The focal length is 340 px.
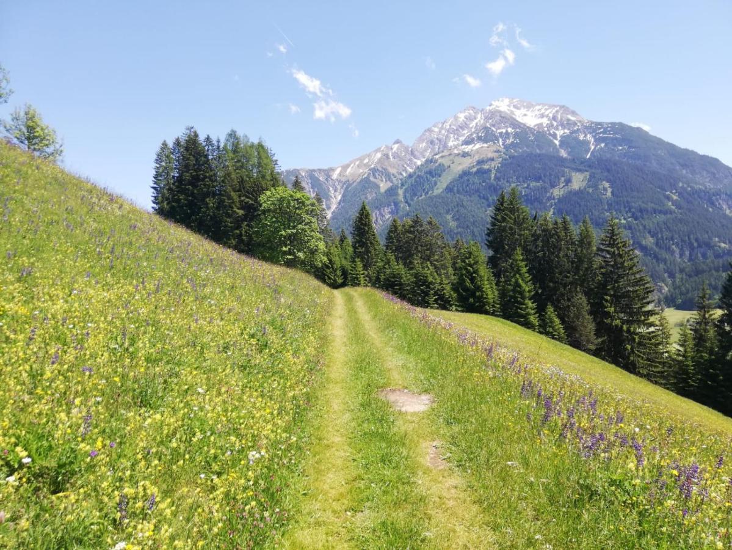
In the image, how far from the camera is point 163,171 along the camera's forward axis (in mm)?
72938

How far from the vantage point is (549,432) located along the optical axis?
23.8 ft

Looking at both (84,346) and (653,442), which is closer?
(84,346)

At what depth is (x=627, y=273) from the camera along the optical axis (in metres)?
51.0

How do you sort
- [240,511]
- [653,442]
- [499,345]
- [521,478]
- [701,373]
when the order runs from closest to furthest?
[240,511] → [521,478] → [653,442] → [499,345] → [701,373]

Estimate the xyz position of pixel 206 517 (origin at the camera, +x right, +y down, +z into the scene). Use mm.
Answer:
(-1982, 3018, 4273)

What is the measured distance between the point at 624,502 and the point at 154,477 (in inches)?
265

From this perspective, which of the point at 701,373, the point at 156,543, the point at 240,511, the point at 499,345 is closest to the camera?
the point at 156,543

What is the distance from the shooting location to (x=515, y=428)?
24.7 ft

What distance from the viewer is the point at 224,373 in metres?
7.61

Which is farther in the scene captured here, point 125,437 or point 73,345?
point 73,345

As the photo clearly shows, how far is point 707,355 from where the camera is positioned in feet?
146

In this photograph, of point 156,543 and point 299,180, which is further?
point 299,180

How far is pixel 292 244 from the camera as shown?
52281 mm

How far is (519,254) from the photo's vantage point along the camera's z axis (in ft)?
181

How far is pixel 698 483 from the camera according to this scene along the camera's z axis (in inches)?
216

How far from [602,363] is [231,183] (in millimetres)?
58425

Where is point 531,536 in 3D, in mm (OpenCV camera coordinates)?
(2304, 3635, 4785)

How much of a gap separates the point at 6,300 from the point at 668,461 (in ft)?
41.1

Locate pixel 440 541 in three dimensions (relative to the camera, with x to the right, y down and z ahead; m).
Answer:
(1.02, 3.66, 4.73)

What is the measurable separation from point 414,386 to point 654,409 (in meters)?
9.84

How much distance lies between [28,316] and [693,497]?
37.2 feet

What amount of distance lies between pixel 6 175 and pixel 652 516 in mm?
19891
